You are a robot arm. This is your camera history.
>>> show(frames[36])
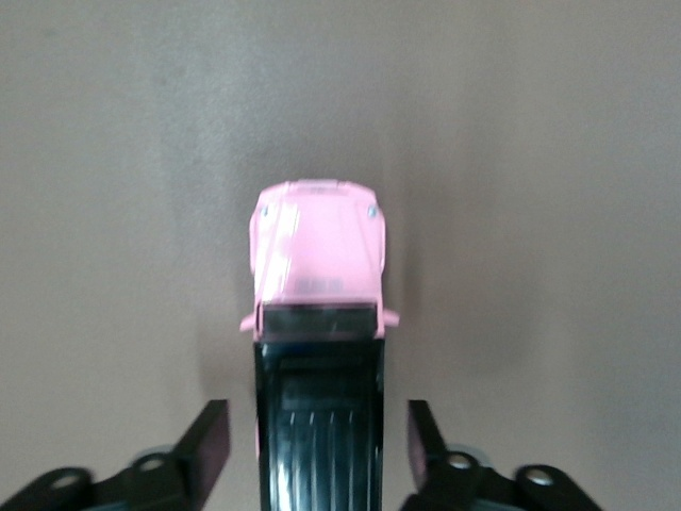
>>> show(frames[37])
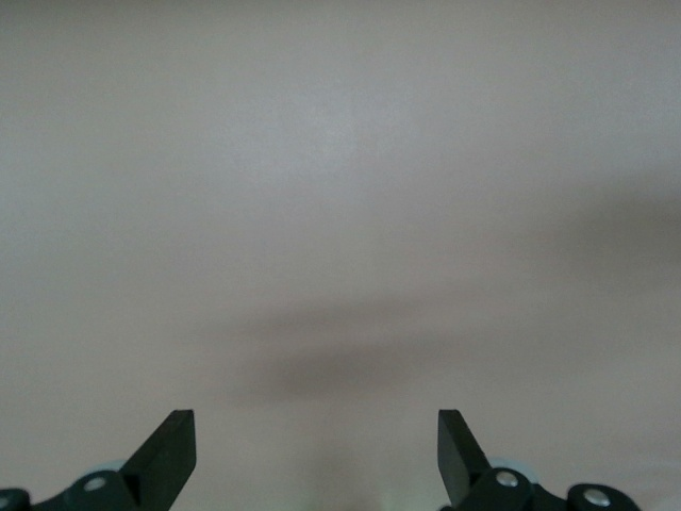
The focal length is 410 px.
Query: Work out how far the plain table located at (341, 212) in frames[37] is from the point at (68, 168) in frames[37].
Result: Approximately 404 mm.
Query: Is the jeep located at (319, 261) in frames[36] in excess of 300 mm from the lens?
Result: No.
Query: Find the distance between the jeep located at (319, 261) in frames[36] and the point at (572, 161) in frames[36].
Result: Approximately 119 mm.
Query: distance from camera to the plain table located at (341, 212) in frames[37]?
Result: Approximately 615 mm.
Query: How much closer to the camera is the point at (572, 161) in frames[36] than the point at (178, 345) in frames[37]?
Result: 465 mm.
